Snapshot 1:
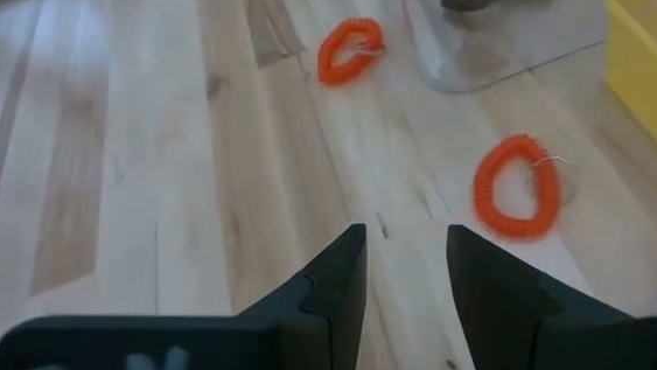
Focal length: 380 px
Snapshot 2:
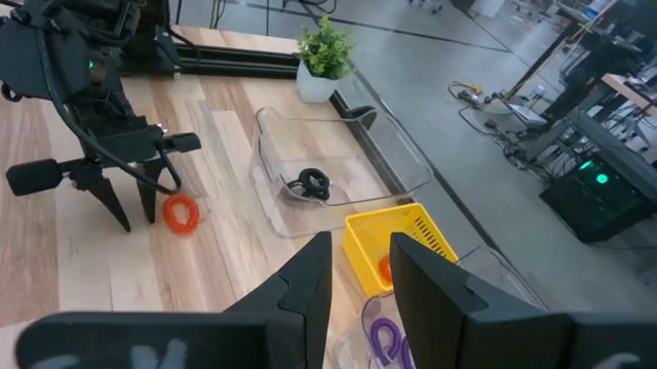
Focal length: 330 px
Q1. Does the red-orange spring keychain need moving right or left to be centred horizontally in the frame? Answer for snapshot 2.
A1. right

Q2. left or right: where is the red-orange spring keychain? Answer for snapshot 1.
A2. right

